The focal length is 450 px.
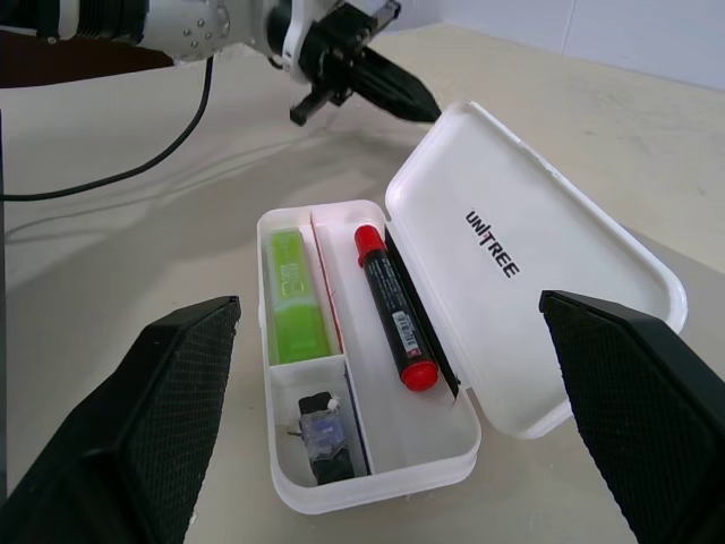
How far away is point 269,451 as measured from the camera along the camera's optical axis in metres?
0.198

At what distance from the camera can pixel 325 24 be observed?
0.309m

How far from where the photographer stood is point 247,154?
0.423 m

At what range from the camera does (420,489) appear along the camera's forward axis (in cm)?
17.3

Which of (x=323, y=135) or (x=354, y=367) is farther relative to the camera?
(x=323, y=135)

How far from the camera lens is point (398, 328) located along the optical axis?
0.754ft

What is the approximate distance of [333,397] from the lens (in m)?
0.206

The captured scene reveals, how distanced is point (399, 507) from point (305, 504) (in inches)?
1.46

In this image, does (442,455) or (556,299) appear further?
(442,455)

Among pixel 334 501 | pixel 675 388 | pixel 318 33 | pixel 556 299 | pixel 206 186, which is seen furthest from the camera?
pixel 206 186

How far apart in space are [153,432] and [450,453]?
0.508 feet

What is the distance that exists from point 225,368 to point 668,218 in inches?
14.34

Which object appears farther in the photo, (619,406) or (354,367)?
(354,367)

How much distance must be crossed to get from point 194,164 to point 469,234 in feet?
0.894

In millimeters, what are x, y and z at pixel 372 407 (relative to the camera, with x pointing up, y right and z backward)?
(-64, 7, -211)

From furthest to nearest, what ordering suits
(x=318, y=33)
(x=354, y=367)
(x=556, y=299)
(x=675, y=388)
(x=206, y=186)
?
(x=206, y=186) > (x=318, y=33) > (x=354, y=367) > (x=556, y=299) > (x=675, y=388)

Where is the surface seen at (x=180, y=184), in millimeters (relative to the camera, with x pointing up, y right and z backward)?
(76, -151, -382)

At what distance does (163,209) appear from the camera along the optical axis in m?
0.353

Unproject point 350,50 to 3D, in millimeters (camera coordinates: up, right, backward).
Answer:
(155, -4, -311)

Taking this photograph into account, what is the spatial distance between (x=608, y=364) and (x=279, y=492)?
14.0 centimetres

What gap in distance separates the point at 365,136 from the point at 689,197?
0.936 ft

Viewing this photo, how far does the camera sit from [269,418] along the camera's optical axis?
197 millimetres

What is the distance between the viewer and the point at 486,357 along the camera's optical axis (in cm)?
21.7
